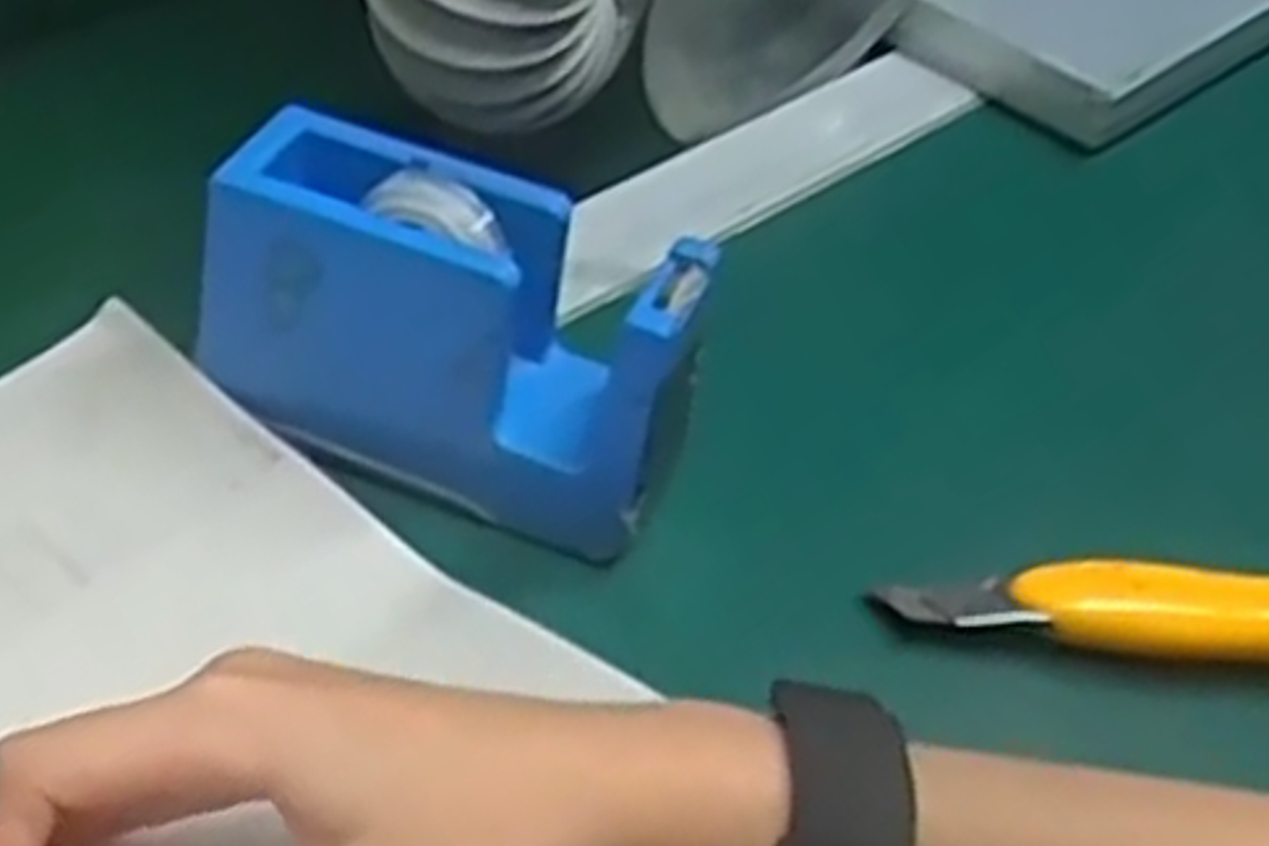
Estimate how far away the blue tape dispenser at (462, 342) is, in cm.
49.0
